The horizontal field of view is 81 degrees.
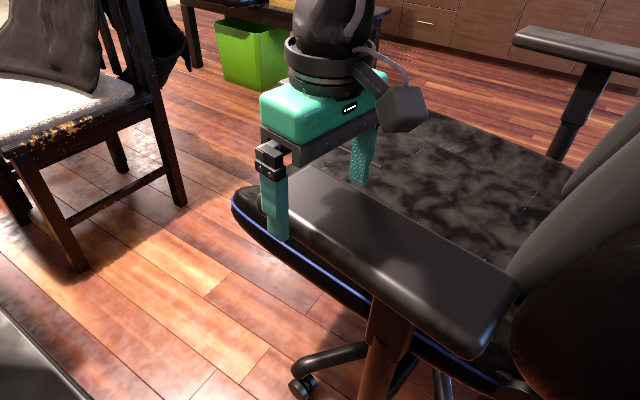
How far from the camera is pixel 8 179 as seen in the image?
1198mm

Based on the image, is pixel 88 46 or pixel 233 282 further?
pixel 233 282

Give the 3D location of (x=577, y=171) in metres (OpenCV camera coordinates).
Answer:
(0.408, -0.045, 0.595)

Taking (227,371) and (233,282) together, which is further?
(233,282)

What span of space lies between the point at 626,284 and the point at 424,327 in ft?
0.496

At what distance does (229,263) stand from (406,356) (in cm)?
74.6

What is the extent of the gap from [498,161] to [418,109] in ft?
2.072

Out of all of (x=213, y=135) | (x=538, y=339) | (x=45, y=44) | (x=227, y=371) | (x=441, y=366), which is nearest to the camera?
(x=538, y=339)

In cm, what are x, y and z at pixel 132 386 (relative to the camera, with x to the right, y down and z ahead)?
(-44.5, 44.3, 89.3)

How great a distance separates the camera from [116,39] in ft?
9.199

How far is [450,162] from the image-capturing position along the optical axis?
79.6 centimetres

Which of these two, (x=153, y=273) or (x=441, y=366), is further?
(x=153, y=273)

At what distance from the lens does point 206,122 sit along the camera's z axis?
188.7cm

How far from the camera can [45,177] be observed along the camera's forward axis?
4.909 ft

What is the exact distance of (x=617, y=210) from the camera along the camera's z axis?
29.9 centimetres

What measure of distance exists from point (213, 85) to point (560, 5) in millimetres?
2120

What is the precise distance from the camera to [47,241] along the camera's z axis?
4.054ft

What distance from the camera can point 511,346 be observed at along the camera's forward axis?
0.400m

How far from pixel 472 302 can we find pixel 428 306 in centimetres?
3.5

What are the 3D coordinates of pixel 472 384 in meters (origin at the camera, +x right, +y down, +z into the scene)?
(0.186, 0.225, 0.458)

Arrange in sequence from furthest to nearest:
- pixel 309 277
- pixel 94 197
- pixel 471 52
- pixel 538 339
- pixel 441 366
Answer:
pixel 471 52 > pixel 94 197 > pixel 309 277 > pixel 441 366 > pixel 538 339

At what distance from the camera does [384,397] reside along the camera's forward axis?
0.481 m

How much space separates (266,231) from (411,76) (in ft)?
7.027
